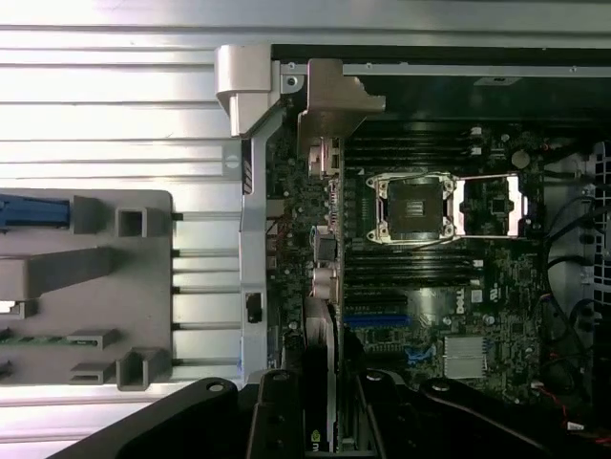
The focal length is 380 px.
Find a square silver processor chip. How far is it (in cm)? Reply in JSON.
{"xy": [463, 351], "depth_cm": 39.5}
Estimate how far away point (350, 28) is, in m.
0.41
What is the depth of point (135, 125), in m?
0.40
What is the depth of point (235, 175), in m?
0.41
